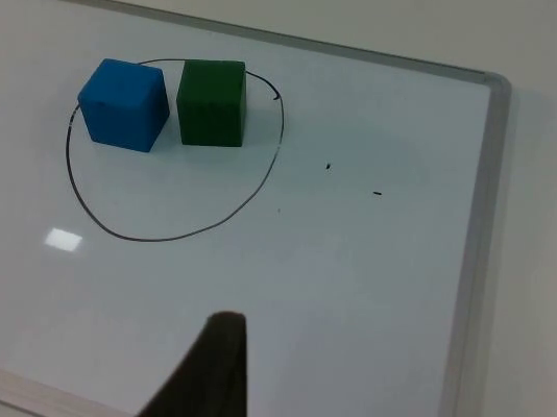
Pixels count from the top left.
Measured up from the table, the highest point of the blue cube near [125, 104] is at 0.054 meters.
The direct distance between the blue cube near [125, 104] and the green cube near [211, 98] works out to 0.064 meters.
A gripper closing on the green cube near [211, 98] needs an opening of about 0.051 meters.
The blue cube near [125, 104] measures 0.076 meters across.
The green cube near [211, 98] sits 0.475 meters from the camera.
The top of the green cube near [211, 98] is 0.056 meters above the table.
